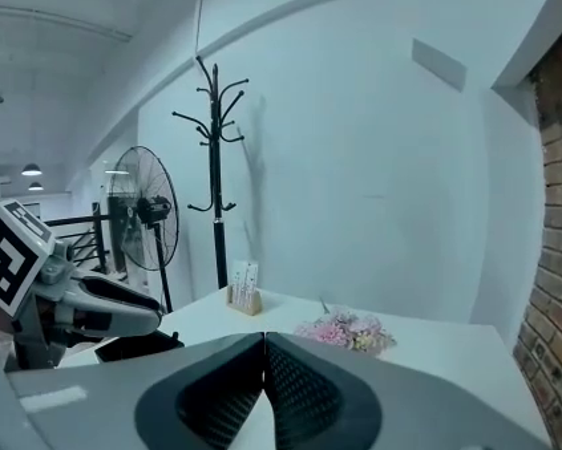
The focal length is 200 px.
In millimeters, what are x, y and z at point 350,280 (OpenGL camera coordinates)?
(293, -232, -806)

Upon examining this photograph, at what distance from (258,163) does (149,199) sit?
0.705 metres

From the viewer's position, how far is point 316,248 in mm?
867

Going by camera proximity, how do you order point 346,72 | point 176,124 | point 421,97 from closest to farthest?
point 421,97 < point 346,72 < point 176,124

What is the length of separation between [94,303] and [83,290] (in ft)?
0.081

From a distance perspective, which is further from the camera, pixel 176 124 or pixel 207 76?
pixel 176 124

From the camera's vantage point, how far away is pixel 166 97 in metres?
1.309

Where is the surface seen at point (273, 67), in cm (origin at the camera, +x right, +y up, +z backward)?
(-2.7, 79.8, -87.5)

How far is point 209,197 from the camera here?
3.778 ft

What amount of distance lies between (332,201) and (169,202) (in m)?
0.950

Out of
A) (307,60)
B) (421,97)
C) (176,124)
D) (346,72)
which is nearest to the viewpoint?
(421,97)

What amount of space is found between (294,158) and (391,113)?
17.10 inches

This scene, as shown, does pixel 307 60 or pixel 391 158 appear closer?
pixel 391 158

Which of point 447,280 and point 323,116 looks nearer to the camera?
point 447,280

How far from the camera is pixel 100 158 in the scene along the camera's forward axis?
2.605m

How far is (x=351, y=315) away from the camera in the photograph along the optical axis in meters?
0.346

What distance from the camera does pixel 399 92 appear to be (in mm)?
640

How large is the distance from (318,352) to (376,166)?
78.2 cm

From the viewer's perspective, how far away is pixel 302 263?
0.909 m

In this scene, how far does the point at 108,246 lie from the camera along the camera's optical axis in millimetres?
2518

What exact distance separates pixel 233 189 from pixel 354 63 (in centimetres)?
83.0

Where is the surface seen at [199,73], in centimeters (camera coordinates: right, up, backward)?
(-51.6, 102.0, -110.6)

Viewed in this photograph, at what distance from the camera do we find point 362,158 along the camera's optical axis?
741 mm
